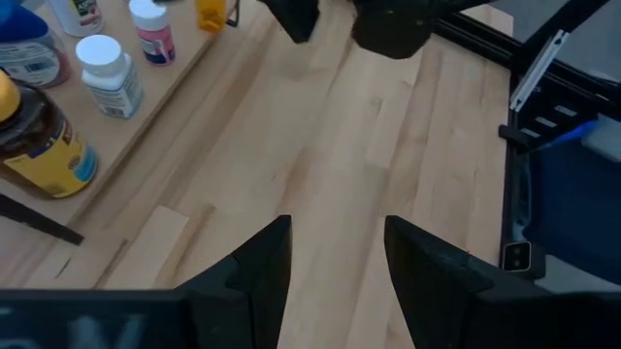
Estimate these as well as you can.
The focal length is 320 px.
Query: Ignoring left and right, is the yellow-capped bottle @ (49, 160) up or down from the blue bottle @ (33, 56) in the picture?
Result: Down.
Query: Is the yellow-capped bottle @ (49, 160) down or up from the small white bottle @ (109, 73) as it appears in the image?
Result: Down.
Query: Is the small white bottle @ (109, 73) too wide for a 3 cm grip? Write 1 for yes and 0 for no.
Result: 1
